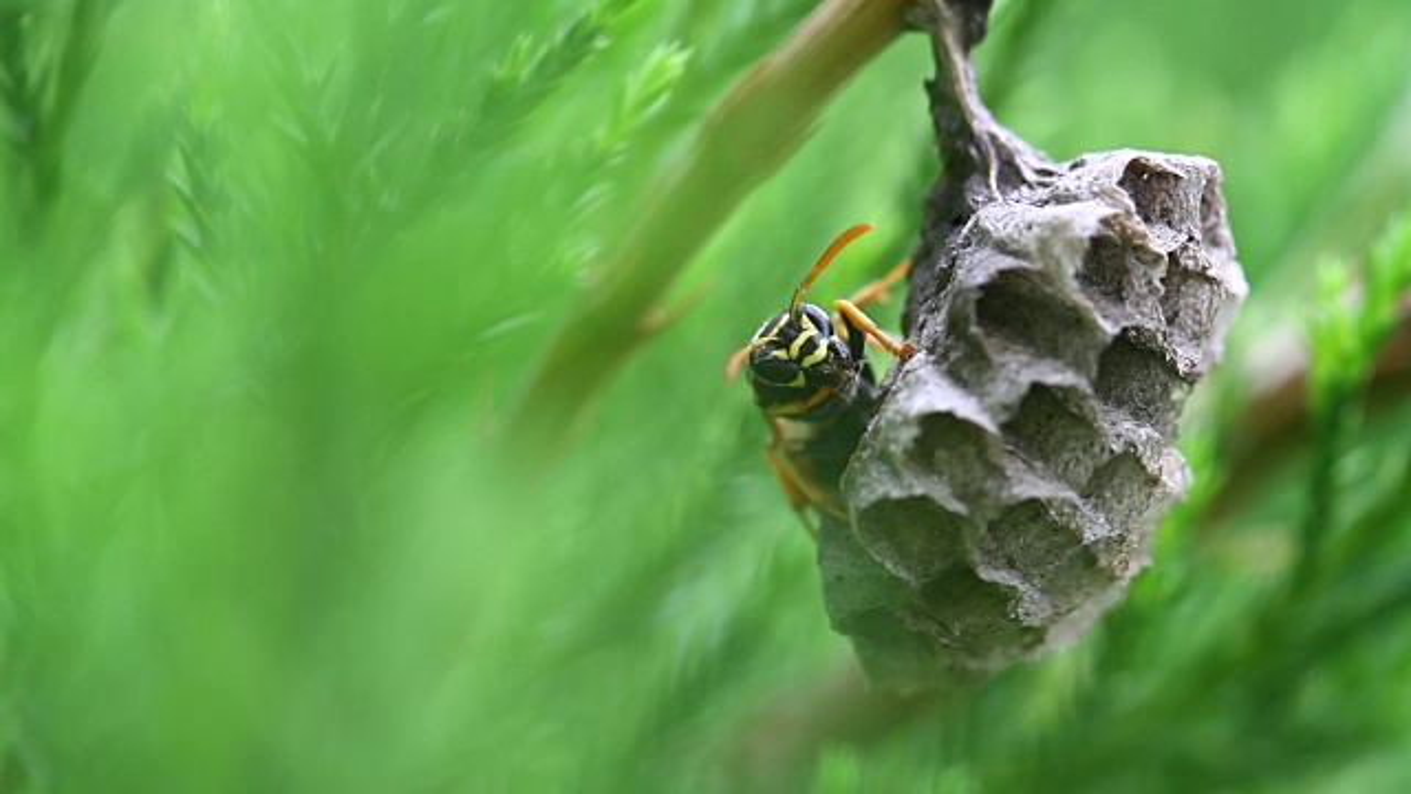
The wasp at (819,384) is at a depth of 8.7 centimeters.
